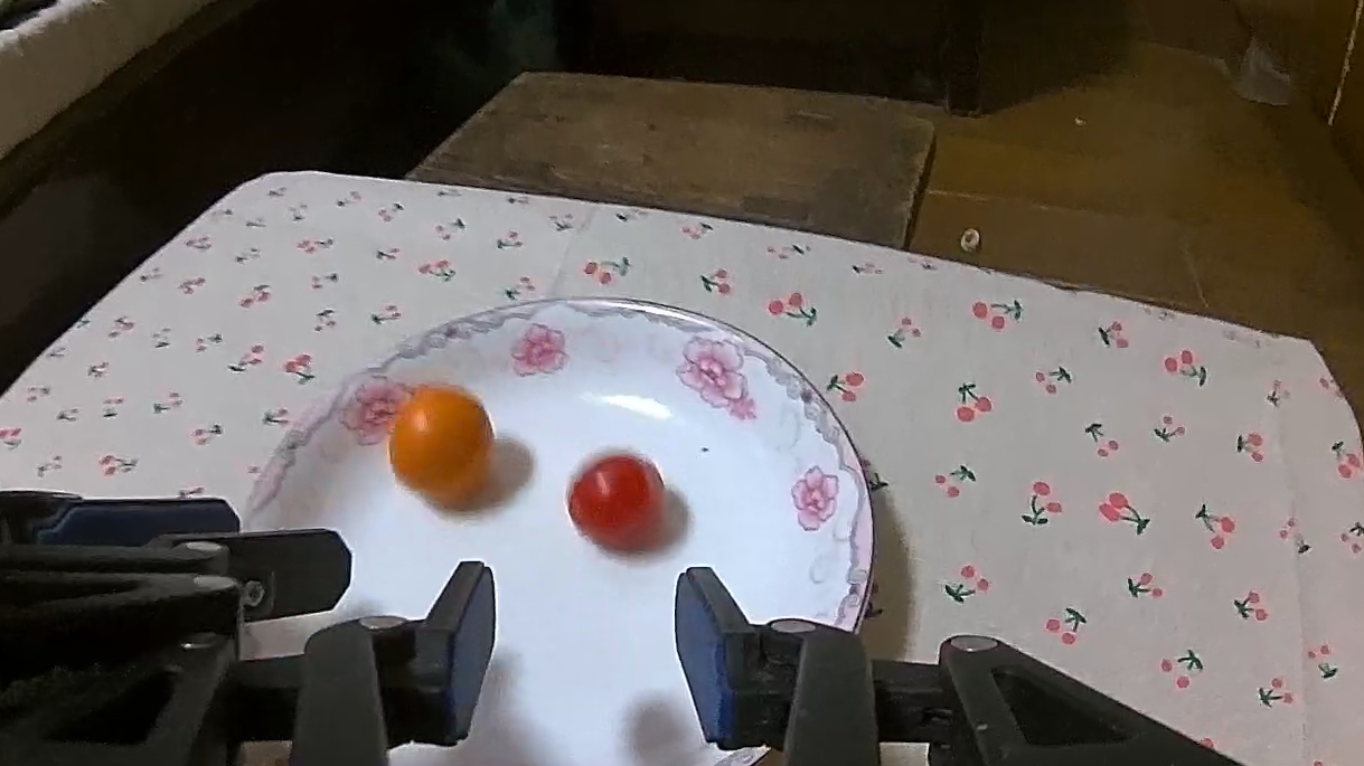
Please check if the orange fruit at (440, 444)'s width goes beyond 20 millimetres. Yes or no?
yes

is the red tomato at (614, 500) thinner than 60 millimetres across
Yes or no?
yes

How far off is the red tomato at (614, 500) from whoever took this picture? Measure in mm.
241 millimetres

